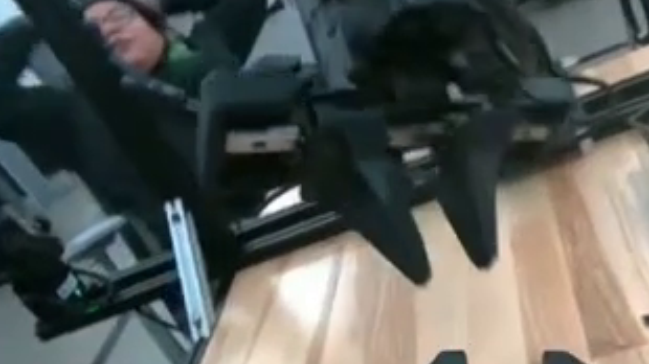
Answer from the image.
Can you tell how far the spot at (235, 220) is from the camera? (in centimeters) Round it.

81 cm

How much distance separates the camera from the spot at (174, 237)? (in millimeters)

747 mm

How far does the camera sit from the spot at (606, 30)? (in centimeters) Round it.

283 cm

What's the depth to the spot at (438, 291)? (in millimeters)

573 mm

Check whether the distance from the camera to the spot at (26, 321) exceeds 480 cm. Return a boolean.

false

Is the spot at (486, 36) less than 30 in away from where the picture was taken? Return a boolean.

true

